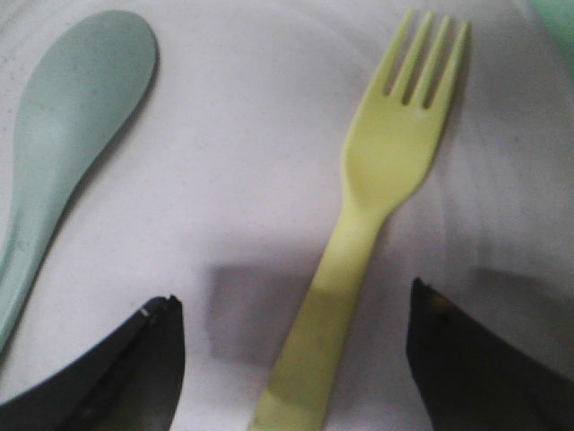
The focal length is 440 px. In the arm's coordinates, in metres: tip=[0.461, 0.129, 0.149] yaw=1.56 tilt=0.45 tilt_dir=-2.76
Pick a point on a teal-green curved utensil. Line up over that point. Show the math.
Teal-green curved utensil: pixel (88, 83)
Going straight down, the gripper lands at: (305, 314)
Gap right in the picture: about -0.065 m
Gap up in the picture: about 0.072 m
Picture right, in the arm's axes = (cos(yaw), sin(yaw)) = (cos(1.56), sin(1.56)) = (0.011, 1.000)
Picture up, in the arm's axes = (-sin(yaw), cos(yaw)) = (-1.000, 0.011)
Move = gap right * picture right + gap up * picture up = -0.065 * (0.011, 1.000) + 0.072 * (-1.000, 0.011) = (-0.073, -0.064) m
New position = tip + move = (0.461, 0.129) + (-0.073, -0.064) = (0.388, 0.065) m
Length of the move = sqrt((-0.073)^2 + (-0.064)^2) = 0.097 m
Lined up to begin with (within 0.02 m)? 0.097 >= 0.02, so no
